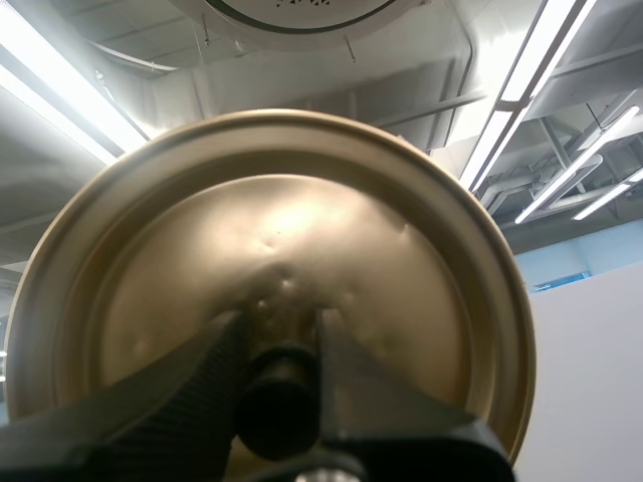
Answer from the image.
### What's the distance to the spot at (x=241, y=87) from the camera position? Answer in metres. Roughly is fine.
2.15 metres

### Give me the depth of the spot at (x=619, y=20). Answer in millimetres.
1971 millimetres

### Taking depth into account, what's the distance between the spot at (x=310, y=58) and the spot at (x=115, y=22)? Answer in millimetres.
938 millimetres

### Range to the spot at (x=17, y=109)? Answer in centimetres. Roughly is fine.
195 centimetres

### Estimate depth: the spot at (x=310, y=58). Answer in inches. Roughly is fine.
81 inches

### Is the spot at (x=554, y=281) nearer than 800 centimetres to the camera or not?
yes

